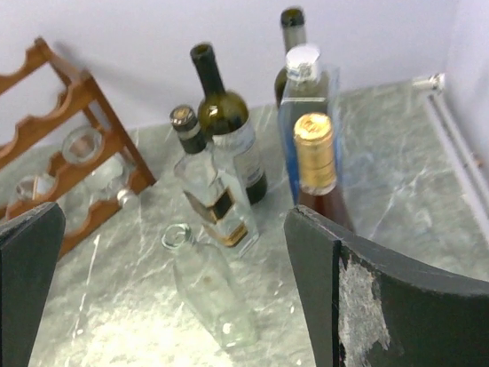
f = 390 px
Question: distance gripper fingertips→the wine bottle at (227, 128)?
a) 0.213 m b) 0.386 m
Answer: b)

Question: L/R offset to the dark green bottle at (293, 17) from the tips?
a) 0.129 m left b) 0.129 m right
Answer: b)

Question: Is the gripper going to be short of the dark green bottle at (293, 17) even after moving 0.1 m in the direction it points?
a) No b) Yes
Answer: b)

